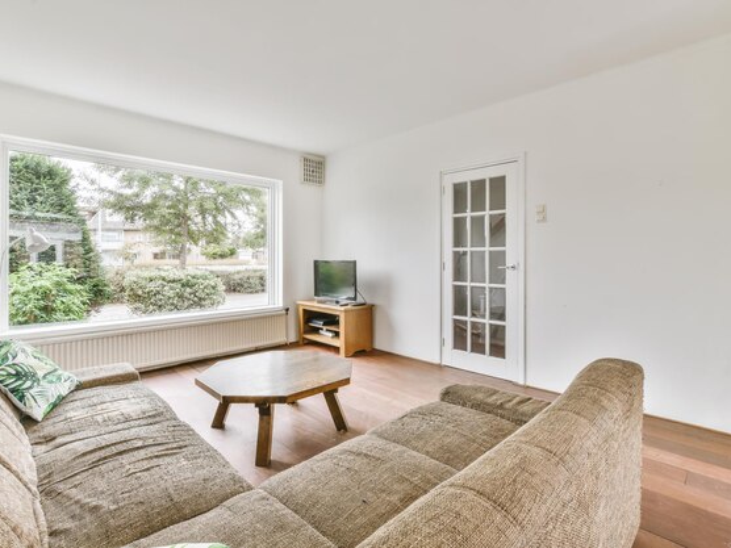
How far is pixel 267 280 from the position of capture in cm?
475

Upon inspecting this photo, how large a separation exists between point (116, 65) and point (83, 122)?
92 centimetres

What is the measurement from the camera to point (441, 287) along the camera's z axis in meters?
3.89

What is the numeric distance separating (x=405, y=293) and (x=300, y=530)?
331 cm

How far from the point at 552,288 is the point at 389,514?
261 centimetres

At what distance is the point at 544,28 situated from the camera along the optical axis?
2.33 metres

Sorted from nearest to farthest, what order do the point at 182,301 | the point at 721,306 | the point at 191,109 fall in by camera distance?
the point at 721,306 < the point at 191,109 < the point at 182,301

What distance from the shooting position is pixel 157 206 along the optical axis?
379 cm

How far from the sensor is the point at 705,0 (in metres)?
2.13

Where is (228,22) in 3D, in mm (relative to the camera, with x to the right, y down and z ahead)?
(-799, -1452, 2193)

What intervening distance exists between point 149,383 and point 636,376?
3.48 meters

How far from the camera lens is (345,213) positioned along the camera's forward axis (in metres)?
4.80

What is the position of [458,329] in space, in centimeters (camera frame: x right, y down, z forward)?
(90, 54, 382)

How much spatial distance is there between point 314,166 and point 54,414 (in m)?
3.94

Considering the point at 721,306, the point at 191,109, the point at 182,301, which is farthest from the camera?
the point at 182,301

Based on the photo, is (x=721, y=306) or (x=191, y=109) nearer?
(x=721, y=306)

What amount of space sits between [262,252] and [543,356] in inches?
128

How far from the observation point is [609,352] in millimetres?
2931

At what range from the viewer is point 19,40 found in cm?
228

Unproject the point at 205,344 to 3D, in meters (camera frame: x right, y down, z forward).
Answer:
(-1.68, 0.75, 3.97)

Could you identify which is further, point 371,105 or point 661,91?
point 371,105

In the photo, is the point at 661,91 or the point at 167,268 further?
the point at 167,268

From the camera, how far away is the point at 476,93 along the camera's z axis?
10.6 ft
